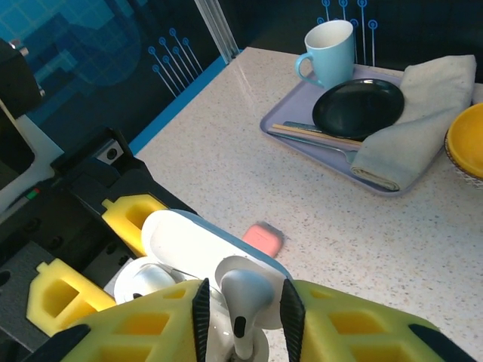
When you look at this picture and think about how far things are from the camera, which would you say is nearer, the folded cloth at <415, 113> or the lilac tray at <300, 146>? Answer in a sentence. Comparing the folded cloth at <415, 113> with the lilac tray at <300, 146>, the nearer to the camera is the folded cloth.
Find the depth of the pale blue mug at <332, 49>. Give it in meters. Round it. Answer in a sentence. The distance between the lens and the pale blue mug at <332, 49> is 0.50 m.
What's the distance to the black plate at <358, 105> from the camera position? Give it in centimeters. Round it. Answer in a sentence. Seen from the camera, the black plate at <358, 105> lies at a depth of 52 cm.
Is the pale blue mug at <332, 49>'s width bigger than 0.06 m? Yes.
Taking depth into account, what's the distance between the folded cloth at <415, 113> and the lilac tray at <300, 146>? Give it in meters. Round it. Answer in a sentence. The distance from the folded cloth at <415, 113> to the lilac tray at <300, 146> is 0.19 m.
